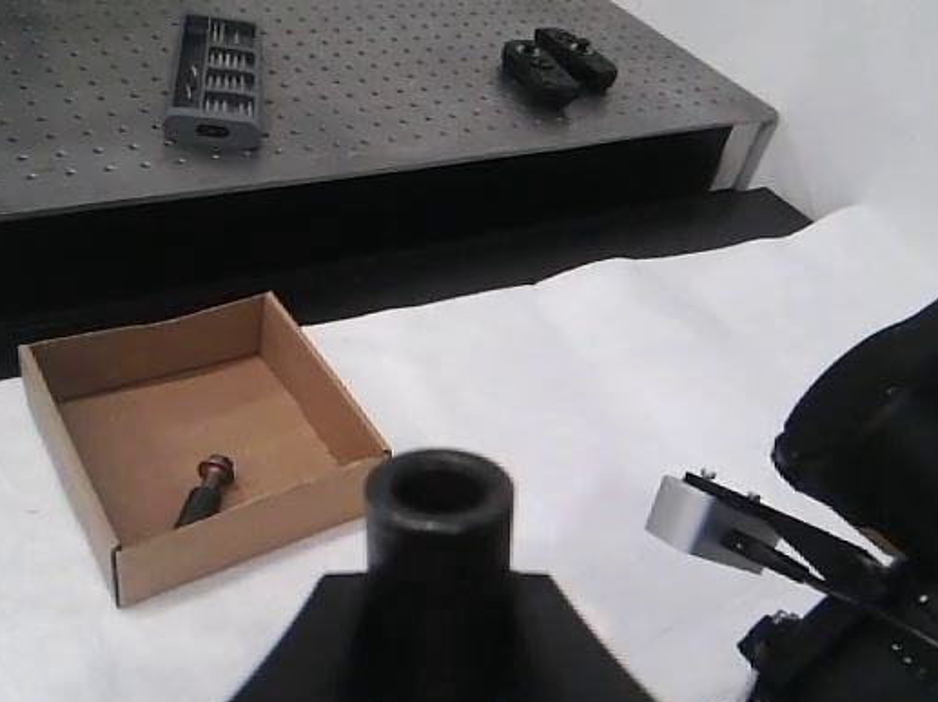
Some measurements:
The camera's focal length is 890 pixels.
Which of the box at (236, 537) or the upright black sleeve at (439, 608) would be the wrong answer to 'which is bigger in real life?' Answer: The upright black sleeve.
Suppose you trimmed away the right half of the picture. Would most of the box at (236, 537) remain? Answer: Yes.
Which side of the box at (236, 537) do I nudge, left or right, so it ends up closer to the middle of the image? Answer: Left.
